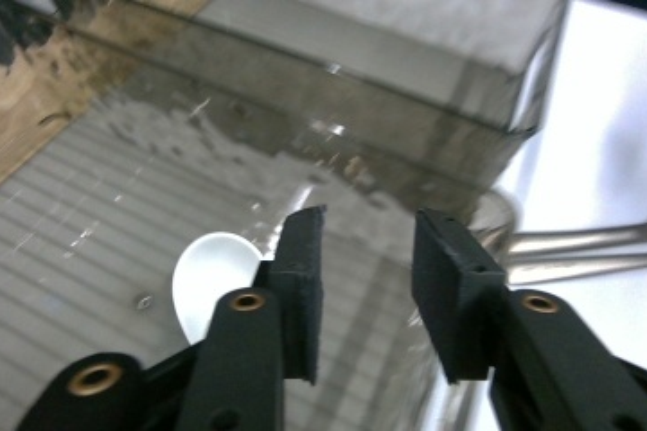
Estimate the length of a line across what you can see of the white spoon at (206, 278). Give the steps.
Physical size ~ 4.2 cm
Opposite edges: (176, 313), (243, 238)
Apparent size = sqrt((243 - 176)**2 + (313 - 238)**2) = 101 px
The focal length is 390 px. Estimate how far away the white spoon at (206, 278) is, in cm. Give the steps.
Distance from the camera = focal length * physical size / apparent size = 390 * 4.2 / 101 = 16.2 cm
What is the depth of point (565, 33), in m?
0.31
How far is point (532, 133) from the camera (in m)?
0.15
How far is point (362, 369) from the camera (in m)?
0.17
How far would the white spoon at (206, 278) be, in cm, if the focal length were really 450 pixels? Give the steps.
Distance from the camera = focal length * physical size / apparent size = 450 * 4.2 / 101 = 18.7 cm
